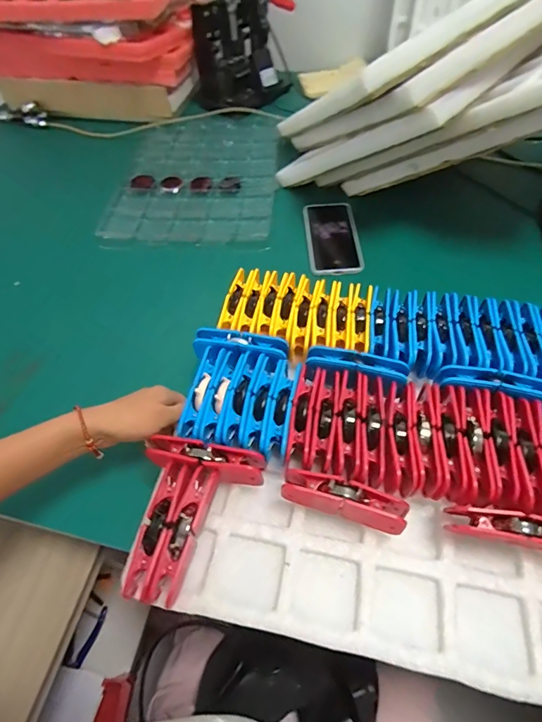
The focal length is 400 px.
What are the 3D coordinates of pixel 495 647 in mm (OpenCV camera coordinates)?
(179, 229, 316)

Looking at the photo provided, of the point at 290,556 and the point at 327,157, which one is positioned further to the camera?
the point at 327,157

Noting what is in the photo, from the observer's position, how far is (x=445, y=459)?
0.36 metres

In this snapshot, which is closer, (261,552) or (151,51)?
(261,552)

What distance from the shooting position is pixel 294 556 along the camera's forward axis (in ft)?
1.19

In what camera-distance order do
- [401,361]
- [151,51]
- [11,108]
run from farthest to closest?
[11,108] → [151,51] → [401,361]

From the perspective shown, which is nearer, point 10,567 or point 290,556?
point 290,556

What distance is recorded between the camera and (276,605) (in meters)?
0.34

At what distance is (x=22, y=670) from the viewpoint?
41.8cm

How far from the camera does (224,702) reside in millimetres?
403

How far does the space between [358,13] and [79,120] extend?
0.75 meters

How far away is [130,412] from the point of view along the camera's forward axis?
394mm

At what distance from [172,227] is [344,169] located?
30.8cm

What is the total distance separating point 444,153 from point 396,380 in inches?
15.01

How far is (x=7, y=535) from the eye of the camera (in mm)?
504

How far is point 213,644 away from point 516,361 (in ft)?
1.66

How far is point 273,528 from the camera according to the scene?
37.9 centimetres

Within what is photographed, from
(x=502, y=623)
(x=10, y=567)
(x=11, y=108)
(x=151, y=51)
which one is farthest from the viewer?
(x=11, y=108)

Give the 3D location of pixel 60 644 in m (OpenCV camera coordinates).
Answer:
(-0.233, 0.315, 0.439)

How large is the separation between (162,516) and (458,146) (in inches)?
23.74

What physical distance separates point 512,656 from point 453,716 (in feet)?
2.90

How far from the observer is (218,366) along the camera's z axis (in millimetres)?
434

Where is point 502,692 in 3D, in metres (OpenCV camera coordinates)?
(0.174, 0.250, 0.298)
